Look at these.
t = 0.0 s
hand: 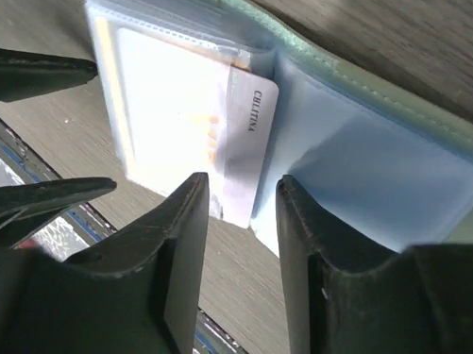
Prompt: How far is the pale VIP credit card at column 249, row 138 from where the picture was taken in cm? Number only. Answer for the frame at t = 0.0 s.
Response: 13.3

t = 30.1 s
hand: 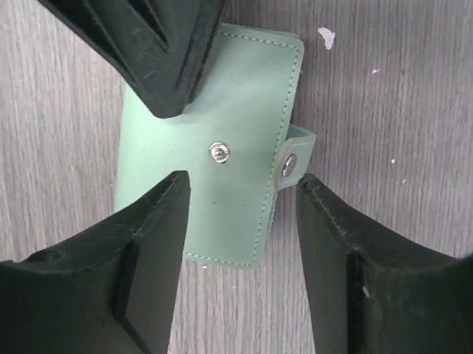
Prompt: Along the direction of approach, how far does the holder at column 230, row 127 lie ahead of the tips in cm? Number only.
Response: 2.9

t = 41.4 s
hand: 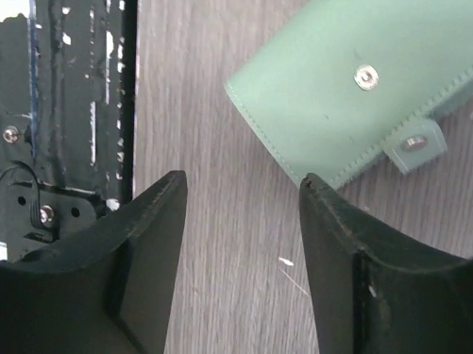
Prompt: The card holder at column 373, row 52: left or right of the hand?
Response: right

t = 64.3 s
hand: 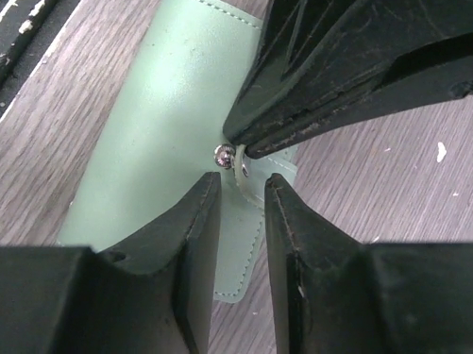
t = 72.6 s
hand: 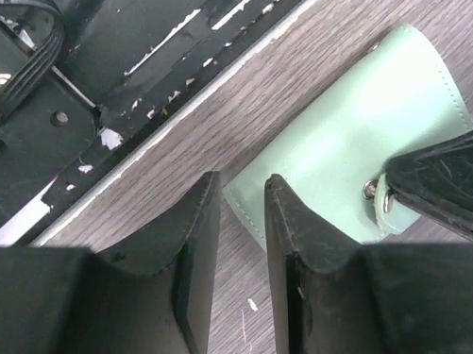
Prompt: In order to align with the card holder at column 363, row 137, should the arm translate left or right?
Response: right

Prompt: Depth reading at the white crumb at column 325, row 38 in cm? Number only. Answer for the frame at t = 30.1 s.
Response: 18.7

